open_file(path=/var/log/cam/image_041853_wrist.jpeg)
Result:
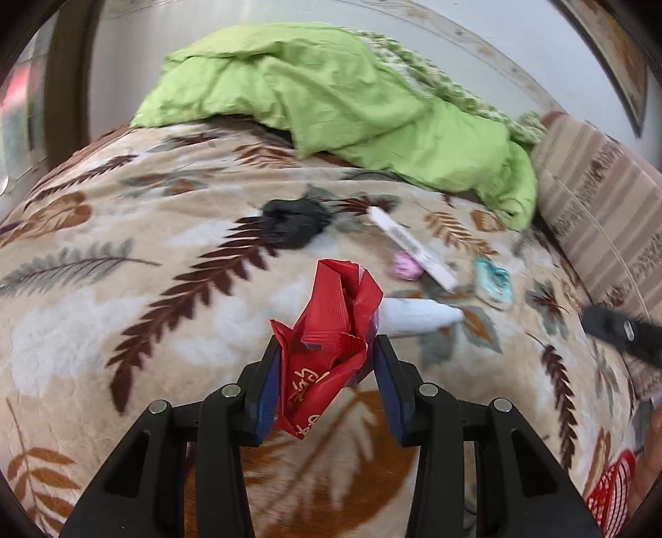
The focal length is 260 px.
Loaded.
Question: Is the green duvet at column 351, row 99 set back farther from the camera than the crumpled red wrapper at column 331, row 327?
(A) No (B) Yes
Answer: (B)

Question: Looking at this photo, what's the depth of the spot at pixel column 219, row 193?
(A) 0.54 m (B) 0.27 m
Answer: (B)

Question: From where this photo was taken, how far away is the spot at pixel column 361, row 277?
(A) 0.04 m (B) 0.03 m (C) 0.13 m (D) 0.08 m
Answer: (C)

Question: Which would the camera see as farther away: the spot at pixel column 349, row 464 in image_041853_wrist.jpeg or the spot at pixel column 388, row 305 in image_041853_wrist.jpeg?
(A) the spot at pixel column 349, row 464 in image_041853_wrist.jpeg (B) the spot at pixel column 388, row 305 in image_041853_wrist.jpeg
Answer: (B)

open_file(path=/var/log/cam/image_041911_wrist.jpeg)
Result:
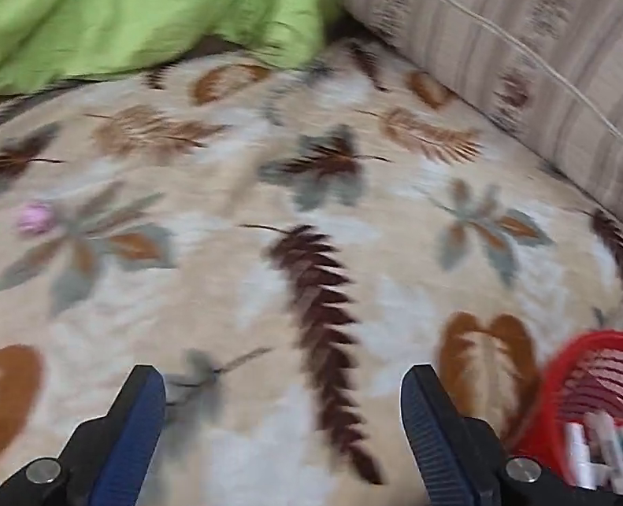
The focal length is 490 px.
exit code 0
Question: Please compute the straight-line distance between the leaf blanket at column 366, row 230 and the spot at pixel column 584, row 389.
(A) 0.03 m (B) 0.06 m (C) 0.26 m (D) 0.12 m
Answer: (C)

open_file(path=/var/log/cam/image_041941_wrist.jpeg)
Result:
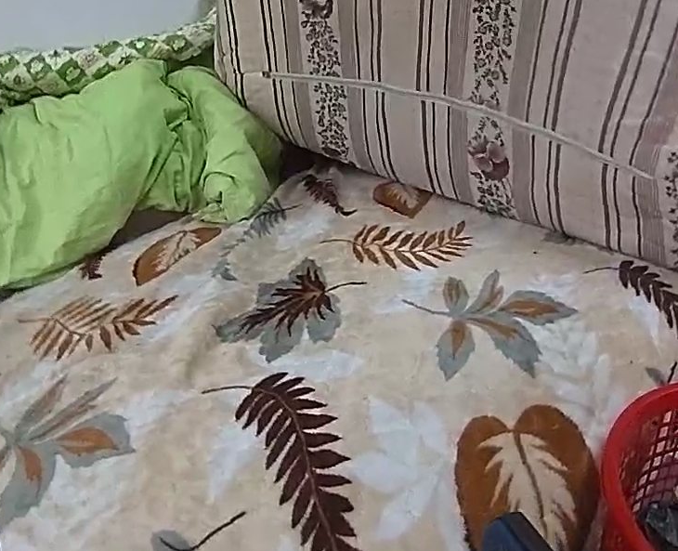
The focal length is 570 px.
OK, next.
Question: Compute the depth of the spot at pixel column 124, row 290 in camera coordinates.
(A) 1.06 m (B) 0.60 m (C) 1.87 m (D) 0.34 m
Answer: (B)

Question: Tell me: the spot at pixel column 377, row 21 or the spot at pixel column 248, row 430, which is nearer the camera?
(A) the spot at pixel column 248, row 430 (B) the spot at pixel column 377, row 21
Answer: (A)

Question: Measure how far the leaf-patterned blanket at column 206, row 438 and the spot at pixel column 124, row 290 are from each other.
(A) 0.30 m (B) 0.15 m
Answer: (A)

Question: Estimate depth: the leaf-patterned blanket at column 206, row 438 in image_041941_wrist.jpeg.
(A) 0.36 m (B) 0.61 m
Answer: (A)

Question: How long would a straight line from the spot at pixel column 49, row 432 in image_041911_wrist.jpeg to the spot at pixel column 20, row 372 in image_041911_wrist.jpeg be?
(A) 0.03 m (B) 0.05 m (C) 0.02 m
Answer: (B)

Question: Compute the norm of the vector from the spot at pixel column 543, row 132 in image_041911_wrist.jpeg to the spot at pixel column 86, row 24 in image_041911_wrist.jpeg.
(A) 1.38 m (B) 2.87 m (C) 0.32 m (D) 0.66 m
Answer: (D)

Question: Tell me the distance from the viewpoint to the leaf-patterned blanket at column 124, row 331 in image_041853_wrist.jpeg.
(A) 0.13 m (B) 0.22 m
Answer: (A)

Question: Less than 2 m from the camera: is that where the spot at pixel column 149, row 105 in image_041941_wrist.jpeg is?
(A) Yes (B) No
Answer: (A)

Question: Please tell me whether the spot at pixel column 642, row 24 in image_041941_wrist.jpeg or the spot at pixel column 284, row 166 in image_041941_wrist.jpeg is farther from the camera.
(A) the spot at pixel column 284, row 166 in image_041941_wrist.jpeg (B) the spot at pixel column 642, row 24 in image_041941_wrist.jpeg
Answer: (A)

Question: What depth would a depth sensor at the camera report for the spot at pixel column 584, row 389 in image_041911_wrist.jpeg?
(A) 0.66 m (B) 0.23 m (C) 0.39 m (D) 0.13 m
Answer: (C)

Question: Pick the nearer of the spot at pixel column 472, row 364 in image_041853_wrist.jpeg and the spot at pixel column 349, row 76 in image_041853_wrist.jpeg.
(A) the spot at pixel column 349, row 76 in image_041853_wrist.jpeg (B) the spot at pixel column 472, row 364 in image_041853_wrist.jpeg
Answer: (B)

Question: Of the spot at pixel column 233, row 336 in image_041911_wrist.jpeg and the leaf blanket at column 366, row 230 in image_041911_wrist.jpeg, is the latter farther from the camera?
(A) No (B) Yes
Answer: (B)

